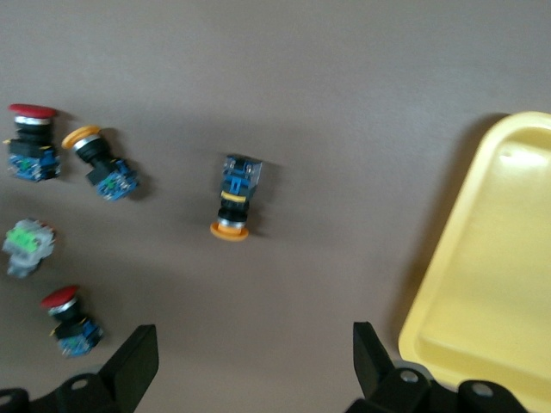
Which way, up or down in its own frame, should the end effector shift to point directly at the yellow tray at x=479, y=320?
Move down.
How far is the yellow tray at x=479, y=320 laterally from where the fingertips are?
It's 22.0 centimetres to the right.
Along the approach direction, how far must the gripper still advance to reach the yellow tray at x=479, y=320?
Approximately 16.6 centimetres.
